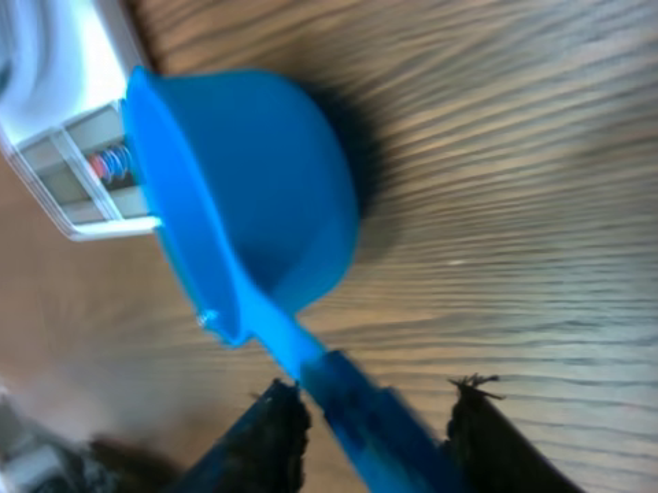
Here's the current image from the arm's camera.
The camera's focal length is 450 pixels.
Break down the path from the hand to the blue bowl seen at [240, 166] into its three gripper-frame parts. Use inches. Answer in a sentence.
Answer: The gripper-frame move from the fingertips to the blue bowl seen at [240, 166] is 1.5 inches left, 1.7 inches up and 1.6 inches forward.
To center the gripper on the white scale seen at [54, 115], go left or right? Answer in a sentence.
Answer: Compared with the jaws, the white scale is off to the left.
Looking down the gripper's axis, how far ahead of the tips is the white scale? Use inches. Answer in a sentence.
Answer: Projected onto the approach axis, the distance from the fingertips to the white scale comes to 6.2 inches.
